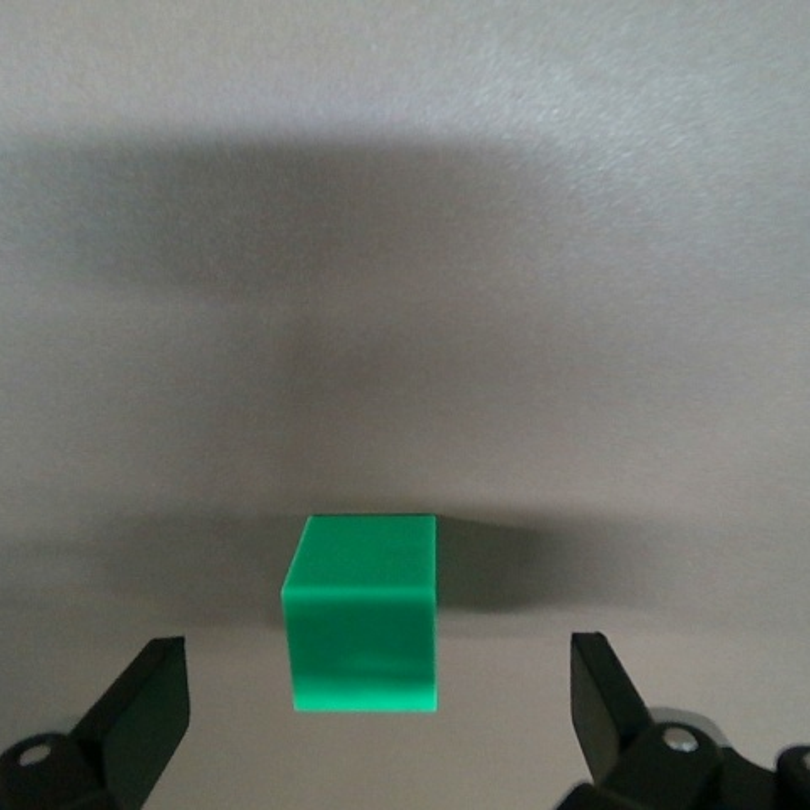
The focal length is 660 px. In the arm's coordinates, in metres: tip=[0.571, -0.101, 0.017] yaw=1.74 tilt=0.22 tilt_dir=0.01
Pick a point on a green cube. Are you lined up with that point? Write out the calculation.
Green cube: pixel (360, 586)
Spot straight below the gripper: (379, 645)
Gap right in the image: about -0.003 m
Gap up in the image: about 0.025 m
Image right, in the arm's axes = (cos(yaw), sin(yaw)) = (cos(1.74), sin(1.74)) = (-0.168, 0.986)
Image up, in the arm's axes = (-sin(yaw), cos(yaw)) = (-0.986, -0.168)
Move = gap right * image right + gap up * image up = -0.003 * (-0.168, 0.986) + 0.025 * (-0.986, -0.168) = (-0.024, -0.007) m
Target = tip + move = (0.571, -0.101) + (-0.024, -0.007) = (0.547, -0.108) m
Length of the move = sqrt((-0.024)^2 + (-0.007)^2) = 0.025 m
Lined up (within 0.02 m)? 0.025 >= 0.02, so no
